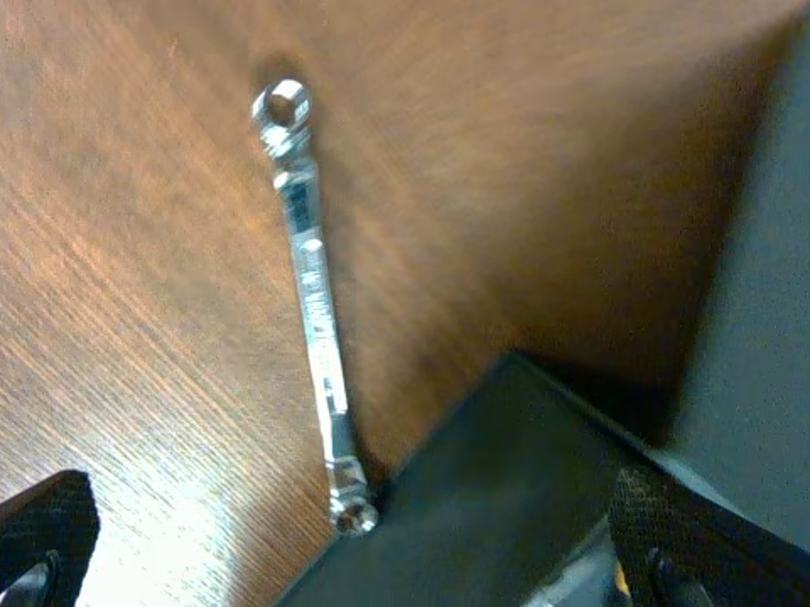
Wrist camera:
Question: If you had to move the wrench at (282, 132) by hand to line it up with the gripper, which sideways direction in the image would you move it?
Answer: right

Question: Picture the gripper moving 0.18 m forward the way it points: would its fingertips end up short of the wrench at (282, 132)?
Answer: no

